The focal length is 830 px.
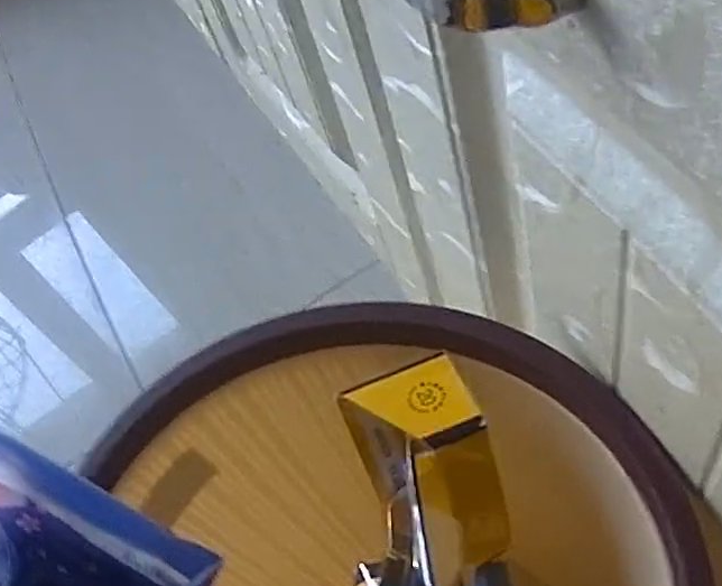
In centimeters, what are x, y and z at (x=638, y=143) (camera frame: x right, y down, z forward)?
(6.0, -3.4, 17.5)

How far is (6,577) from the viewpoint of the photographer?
186mm

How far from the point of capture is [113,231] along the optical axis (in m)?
0.75

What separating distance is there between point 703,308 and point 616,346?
69 mm

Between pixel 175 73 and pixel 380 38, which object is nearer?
pixel 380 38

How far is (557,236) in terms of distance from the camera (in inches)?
9.95

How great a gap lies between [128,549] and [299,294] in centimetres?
46.1

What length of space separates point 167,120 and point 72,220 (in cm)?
13.7

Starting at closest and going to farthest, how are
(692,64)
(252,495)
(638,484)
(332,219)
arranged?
(692,64)
(638,484)
(252,495)
(332,219)

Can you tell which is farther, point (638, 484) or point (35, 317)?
point (35, 317)

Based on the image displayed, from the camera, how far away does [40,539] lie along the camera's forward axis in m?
0.19

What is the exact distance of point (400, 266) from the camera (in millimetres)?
511

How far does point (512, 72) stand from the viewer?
217 millimetres

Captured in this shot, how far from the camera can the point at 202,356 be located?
322 mm

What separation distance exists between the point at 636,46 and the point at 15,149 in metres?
0.84

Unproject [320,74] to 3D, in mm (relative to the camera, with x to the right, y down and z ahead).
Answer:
(-22, -113, 421)

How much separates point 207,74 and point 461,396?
0.74 metres

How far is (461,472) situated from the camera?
0.15 m

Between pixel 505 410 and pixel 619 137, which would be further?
pixel 505 410

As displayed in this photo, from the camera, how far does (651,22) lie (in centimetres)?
14.3

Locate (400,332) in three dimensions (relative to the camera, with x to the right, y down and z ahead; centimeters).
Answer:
(1.5, 1.5, 31.6)

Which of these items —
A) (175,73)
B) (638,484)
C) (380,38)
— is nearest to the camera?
(638,484)

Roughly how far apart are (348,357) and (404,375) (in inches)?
6.57
